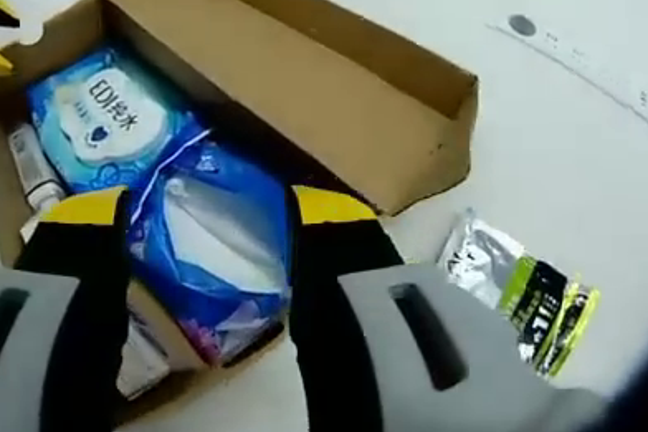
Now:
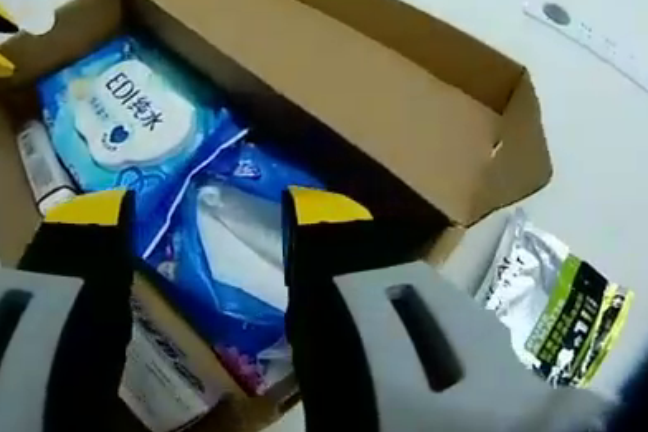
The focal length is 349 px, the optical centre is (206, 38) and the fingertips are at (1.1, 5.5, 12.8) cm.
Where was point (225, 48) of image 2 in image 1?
[193, 61]
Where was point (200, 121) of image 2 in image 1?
[170, 123]
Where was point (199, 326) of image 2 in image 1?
[162, 299]
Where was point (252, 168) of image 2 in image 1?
[212, 162]
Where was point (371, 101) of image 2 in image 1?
[319, 108]
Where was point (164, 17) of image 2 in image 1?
[140, 31]
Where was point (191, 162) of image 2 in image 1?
[160, 157]
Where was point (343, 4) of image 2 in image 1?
[308, 18]
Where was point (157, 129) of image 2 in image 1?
[133, 130]
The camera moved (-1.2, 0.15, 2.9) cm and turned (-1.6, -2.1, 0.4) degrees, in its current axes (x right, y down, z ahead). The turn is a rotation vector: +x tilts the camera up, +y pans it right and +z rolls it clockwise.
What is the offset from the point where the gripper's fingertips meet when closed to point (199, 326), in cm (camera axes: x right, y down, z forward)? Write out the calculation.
Same point in image 1: (162, 299)
Lens distortion: too large to triangulate
Depth: about 13.9 cm
Right of the camera: about -0.4 cm
Down from the camera: about 15.4 cm
Offset = (right, down, depth) - fingertips = (-0.4, 15.4, 13.9) - (1.1, 5.5, 12.8) = (-1.5, 9.9, 1.1) cm
Between the fingers? no
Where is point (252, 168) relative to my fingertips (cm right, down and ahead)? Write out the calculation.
Same point in image 1: (212, 162)
Lens distortion: too large to triangulate
Depth: about 16.9 cm
Right of the camera: about 2.4 cm
Down from the camera: about 6.6 cm
Offset = (right, down, depth) - fingertips = (2.4, 6.6, 16.9) - (1.1, 5.5, 12.8) = (1.3, 1.1, 4.1) cm
Between the fingers? no
